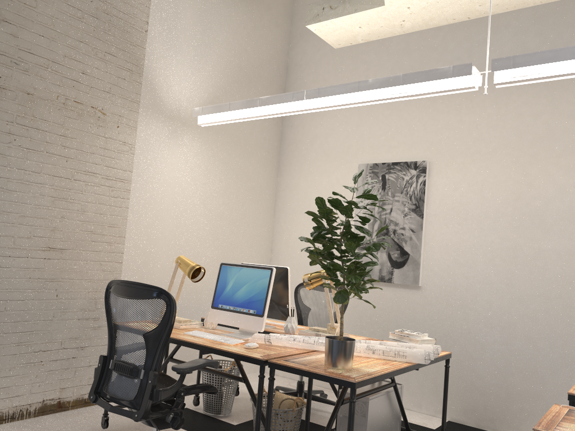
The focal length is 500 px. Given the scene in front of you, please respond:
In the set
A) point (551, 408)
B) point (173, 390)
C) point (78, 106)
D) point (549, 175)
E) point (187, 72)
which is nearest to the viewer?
point (551, 408)

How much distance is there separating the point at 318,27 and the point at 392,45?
5.03 ft

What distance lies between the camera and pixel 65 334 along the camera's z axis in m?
3.76

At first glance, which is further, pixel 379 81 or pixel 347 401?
pixel 379 81

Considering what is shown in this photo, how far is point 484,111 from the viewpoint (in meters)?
4.48

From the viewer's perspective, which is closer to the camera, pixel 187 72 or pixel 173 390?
pixel 173 390

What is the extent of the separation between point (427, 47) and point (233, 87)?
1972 mm

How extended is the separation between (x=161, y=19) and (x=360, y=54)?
2.10m

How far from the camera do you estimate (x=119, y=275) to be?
13.6ft

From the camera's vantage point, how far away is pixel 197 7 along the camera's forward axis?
4.75 metres

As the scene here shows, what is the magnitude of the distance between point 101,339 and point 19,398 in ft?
2.32

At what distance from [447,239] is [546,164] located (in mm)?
1020

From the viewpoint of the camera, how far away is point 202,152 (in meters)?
4.85

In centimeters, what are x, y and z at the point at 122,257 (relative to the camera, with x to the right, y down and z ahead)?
(-137, 29, 415)

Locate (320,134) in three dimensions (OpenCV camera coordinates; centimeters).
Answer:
(36, -98, 552)

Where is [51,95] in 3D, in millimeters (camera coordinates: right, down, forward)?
(-1720, -936, 3635)

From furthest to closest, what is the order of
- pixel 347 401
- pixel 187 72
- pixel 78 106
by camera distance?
pixel 187 72, pixel 78 106, pixel 347 401

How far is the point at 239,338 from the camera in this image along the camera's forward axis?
3.22m

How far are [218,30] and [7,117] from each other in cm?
234

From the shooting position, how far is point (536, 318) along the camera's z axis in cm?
405

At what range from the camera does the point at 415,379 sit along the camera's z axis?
15.0 ft

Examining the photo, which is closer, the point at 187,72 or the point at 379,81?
the point at 379,81

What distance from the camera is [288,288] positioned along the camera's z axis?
12.4 ft
